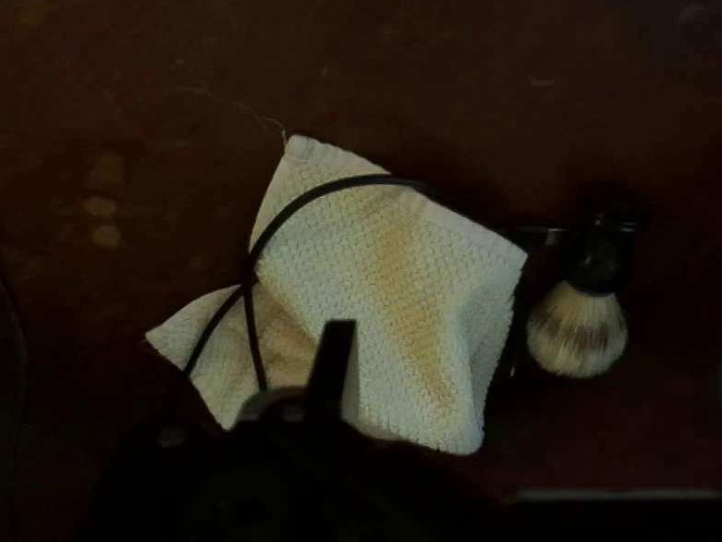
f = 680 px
distance from the brush at (x=581, y=319) to the pale cloth at (x=396, y=319)? Roughly is fine.
Answer:
10 centimeters
Is the camera more than 20 centimeters away from the surface at (x=17, y=218)? True or false?
Answer:
True
How far from the surface at (x=525, y=174) is the surface at (x=17, y=218)? Roughly is fine.
Answer:
26 centimeters
Is the brush at (x=581, y=319) nearer than 70 centimeters to the camera or not? True or false?
Answer:
True
Okay, how far behind the surface at (x=52, y=86) does the surface at (x=263, y=305) sit? Roughly is fine.
Answer:
7 centimeters
Which object has the greater depth, the pale cloth at (x=396, y=319) or the surface at (x=230, y=353)?
Answer:
The surface at (x=230, y=353)
Need the closer of the surface at (x=525, y=174) and the surface at (x=525, y=332) to the camera.
Answer:
The surface at (x=525, y=174)
Give me the range from the camera to the surface at (x=589, y=380). Roughly is fine.
Answer:
38 centimeters
